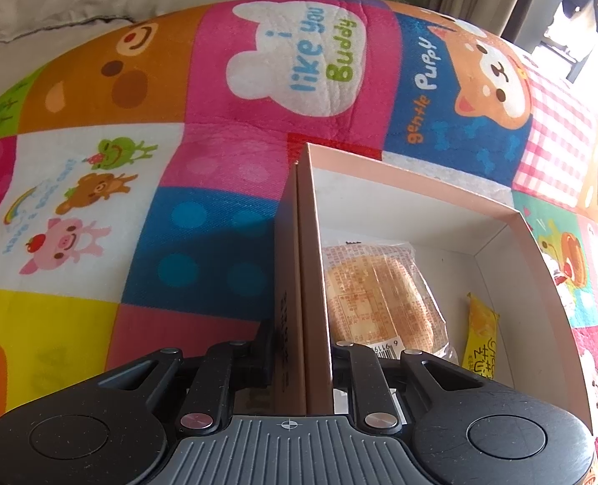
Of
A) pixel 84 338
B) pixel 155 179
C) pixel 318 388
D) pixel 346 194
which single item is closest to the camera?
pixel 318 388

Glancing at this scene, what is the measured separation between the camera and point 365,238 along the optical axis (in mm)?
222

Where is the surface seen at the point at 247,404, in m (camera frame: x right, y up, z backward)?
(-0.025, -0.079, -0.133)

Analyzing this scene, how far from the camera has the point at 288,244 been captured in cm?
14.9

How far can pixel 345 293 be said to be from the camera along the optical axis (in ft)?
0.515

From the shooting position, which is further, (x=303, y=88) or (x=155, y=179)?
(x=303, y=88)

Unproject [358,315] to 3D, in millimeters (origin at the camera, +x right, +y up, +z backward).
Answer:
(30, -37, -151)

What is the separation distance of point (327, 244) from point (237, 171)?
97 mm

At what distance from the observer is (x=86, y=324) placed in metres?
0.138

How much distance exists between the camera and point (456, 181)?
1.033 ft

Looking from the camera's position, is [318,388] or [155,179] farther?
[155,179]

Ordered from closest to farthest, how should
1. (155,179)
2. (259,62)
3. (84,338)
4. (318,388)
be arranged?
1. (318,388)
2. (84,338)
3. (155,179)
4. (259,62)

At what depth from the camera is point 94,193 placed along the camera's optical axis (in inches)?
8.03

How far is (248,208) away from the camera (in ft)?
0.703

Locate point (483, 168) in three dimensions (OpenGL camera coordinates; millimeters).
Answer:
(223, 91, -319)

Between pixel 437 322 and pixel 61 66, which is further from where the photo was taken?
pixel 61 66

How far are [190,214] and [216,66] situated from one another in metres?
0.153

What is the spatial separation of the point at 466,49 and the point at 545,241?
269mm

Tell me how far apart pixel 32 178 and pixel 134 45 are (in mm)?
166

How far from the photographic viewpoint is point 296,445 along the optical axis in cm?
5.1

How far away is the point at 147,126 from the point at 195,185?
10.1 centimetres

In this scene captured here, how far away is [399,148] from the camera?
30.2 cm

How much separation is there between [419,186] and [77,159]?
1.000ft
